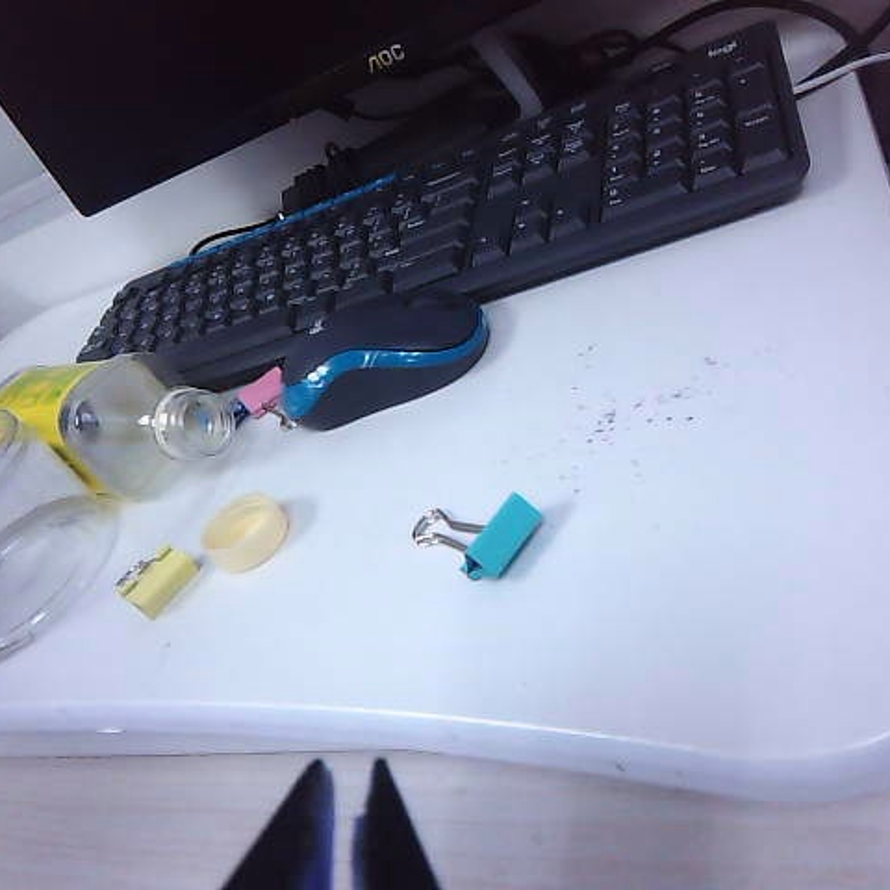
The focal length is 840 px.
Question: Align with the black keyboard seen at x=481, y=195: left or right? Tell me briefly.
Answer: I'm going with right.

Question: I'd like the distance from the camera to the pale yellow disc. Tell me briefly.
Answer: Looks like 31.8 centimetres.

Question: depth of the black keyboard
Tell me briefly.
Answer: Depth: 42.7 centimetres.

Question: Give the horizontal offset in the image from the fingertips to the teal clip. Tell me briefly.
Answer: Approximately 2.4 centimetres to the right.

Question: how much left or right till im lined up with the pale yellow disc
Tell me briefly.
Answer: Roughly 6.5 centimetres to the left.

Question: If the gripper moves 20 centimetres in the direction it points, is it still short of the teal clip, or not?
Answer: no

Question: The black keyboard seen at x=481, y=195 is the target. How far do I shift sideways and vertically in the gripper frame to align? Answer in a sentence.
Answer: The gripper should go 2.5 centimetres to the right and 3.5 centimetres down.

